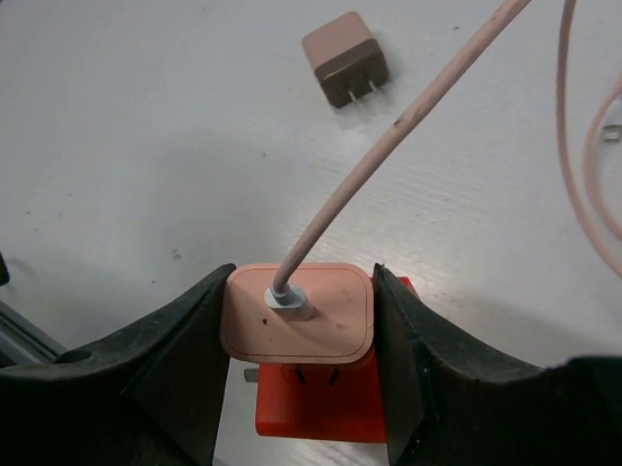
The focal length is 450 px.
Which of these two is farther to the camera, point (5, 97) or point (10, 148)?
point (5, 97)

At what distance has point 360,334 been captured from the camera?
0.387 ft

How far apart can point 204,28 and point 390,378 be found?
0.299 m

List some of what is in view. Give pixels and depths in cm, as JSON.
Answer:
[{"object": "red adapter", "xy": [327, 406], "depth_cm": 15.2}, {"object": "pink plug", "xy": [303, 322], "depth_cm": 12.0}]

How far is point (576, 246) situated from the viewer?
7.68 inches

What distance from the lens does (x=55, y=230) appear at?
1.006 ft

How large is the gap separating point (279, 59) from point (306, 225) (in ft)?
0.401

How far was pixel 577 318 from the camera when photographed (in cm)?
18.6

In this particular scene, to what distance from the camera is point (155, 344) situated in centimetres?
8.6

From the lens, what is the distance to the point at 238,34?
31.2 centimetres

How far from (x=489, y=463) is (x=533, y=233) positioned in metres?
0.169

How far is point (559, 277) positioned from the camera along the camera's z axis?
19.3 centimetres

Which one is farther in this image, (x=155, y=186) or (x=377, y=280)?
(x=155, y=186)

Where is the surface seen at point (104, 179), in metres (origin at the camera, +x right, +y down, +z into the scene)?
(-0.143, -0.037, 0.307)

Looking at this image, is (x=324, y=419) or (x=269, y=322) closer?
(x=269, y=322)

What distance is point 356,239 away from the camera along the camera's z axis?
9.10 inches

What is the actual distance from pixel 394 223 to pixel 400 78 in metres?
0.091

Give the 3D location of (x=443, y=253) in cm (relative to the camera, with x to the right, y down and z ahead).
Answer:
(6.4, 1.0, 21.4)
